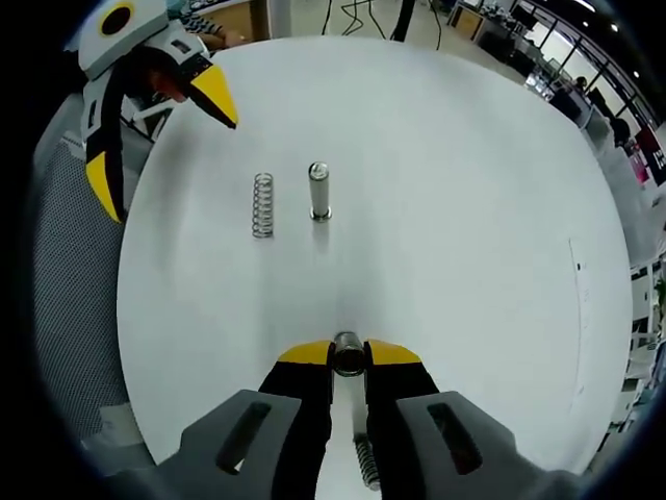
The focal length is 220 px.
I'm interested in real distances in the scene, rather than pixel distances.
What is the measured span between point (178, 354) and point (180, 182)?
162 mm

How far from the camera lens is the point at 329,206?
17.2 centimetres

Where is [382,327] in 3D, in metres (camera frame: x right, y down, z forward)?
(0.029, 0.058, 0.147)

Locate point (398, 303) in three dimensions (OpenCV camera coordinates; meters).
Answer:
(0.041, 0.042, 0.153)

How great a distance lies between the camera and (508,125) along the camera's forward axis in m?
0.24

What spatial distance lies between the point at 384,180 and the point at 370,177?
0.01m

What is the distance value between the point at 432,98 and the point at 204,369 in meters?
0.39

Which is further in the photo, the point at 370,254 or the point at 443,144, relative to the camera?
the point at 443,144

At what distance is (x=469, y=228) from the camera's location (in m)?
0.18

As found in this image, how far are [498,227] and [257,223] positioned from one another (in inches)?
8.85

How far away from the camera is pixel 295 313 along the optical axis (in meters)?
0.15

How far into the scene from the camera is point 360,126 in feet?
0.67

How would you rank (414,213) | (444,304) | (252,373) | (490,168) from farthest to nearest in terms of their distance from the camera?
1. (490,168)
2. (414,213)
3. (444,304)
4. (252,373)

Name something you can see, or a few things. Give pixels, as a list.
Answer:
- pin [349, 357]
- spring [364, 463]

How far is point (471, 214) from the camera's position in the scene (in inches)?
7.16

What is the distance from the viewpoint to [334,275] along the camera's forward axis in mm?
156

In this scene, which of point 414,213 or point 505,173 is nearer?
point 414,213

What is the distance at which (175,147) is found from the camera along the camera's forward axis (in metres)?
0.19
